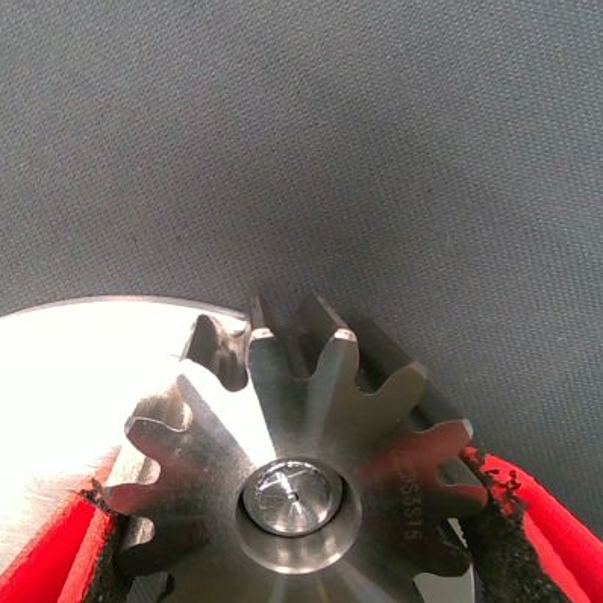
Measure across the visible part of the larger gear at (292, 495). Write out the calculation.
True size ~ 4.2 cm
Opposite edges: (152, 398), (412, 578)
Size in the image = sqrt((412 - 152)**2 + (578 - 398)**2) = 316 px
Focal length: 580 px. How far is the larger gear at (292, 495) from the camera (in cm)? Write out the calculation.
Depth = focal length * true size / size in the image = 580 * 4.2 / 316 = 7.7 cm
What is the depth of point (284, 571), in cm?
7.6
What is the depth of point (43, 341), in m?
0.10
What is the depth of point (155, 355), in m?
0.10
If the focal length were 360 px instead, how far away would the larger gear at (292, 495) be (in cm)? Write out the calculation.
Depth = focal length * true size / size in the image = 360 * 4.2 / 316 = 4.8 cm
